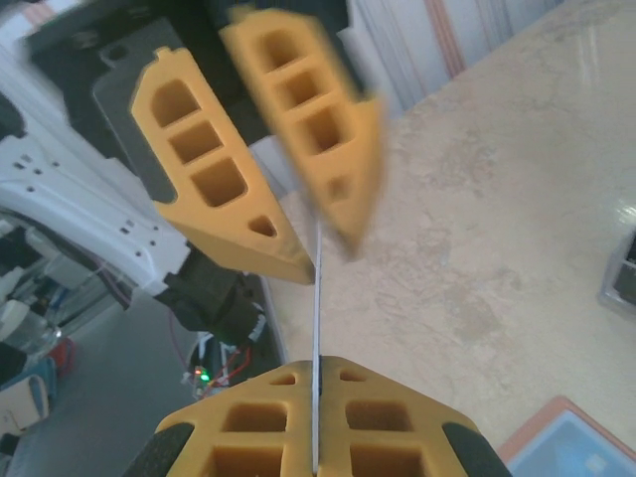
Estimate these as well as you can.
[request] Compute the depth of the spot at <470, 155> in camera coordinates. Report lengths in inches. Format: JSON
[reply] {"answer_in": 21}
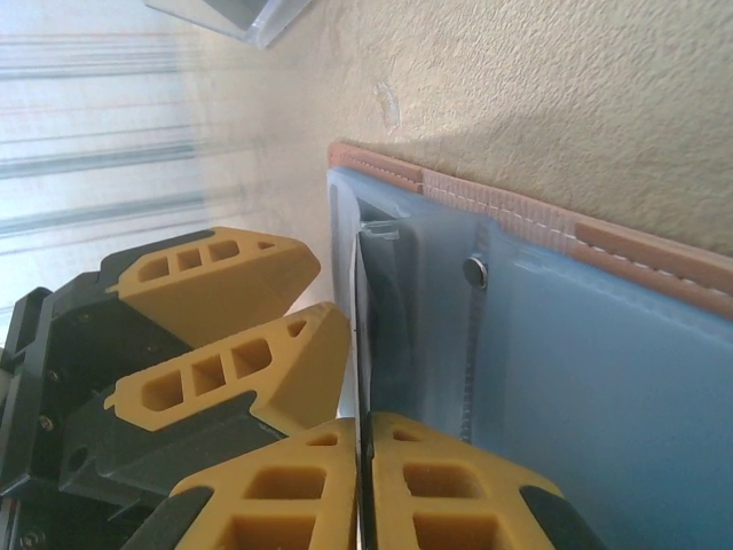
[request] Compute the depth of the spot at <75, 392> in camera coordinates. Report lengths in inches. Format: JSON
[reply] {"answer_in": 5}
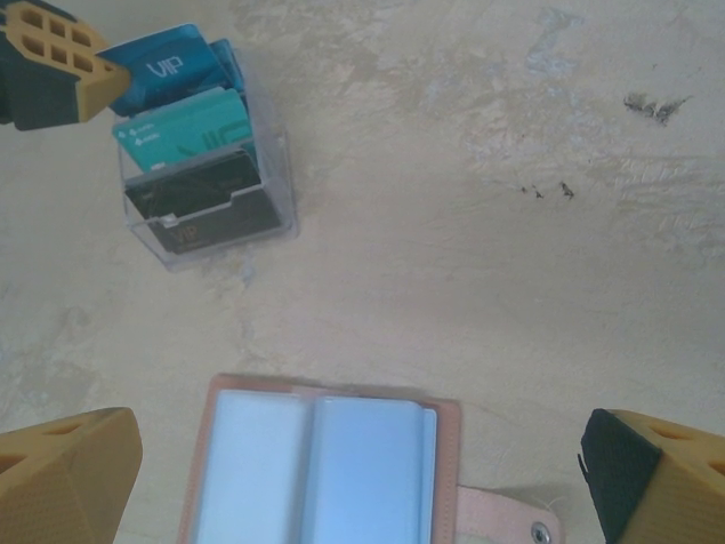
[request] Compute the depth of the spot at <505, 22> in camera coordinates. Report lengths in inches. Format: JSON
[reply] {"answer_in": 13}
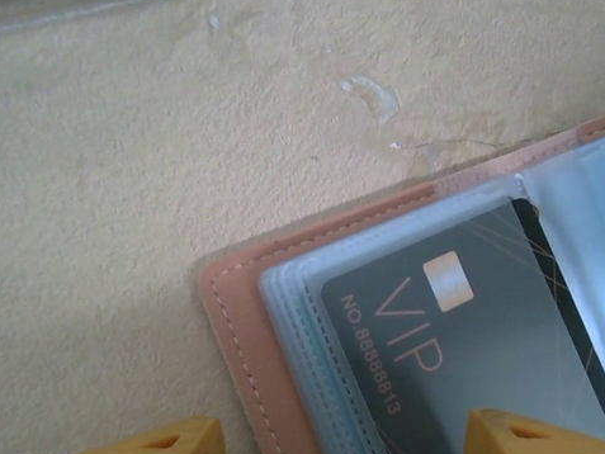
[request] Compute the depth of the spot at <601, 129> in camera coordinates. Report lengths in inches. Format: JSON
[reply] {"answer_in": 5}
